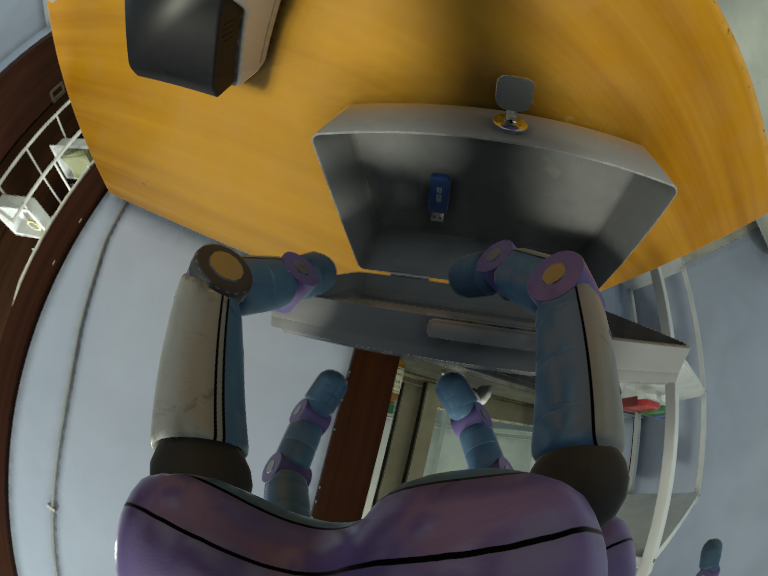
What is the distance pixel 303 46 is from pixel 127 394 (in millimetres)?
513

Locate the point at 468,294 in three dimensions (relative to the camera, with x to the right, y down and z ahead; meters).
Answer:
(0.042, 0.003, 0.142)

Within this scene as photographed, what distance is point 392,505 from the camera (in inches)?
1.09

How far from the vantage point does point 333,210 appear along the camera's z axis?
0.318 meters

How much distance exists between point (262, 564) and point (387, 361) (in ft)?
1.634

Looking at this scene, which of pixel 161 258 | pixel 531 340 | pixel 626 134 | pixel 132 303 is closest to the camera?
pixel 531 340

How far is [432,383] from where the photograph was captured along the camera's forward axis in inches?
27.63

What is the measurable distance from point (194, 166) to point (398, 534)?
0.390 meters

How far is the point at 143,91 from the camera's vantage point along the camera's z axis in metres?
0.182

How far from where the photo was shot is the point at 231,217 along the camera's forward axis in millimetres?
373

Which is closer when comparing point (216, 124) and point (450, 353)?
point (450, 353)

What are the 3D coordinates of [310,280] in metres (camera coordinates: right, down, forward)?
(-0.031, -0.003, 0.121)

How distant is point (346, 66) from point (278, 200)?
19.1cm

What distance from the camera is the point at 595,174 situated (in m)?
0.183

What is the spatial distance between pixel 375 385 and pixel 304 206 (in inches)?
12.72

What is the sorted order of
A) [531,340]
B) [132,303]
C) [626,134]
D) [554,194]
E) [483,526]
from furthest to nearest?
[132,303]
[554,194]
[626,134]
[531,340]
[483,526]

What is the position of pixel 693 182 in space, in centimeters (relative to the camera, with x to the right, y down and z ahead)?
(26.9, -9.2, 14.1)

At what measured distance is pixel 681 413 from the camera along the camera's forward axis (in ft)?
2.480

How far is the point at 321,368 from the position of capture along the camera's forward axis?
47.8 cm

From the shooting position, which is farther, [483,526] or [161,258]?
[161,258]

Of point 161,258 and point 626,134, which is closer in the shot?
point 626,134

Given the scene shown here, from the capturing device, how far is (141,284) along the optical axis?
38.1 cm

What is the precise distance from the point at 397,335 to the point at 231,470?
0.100 m
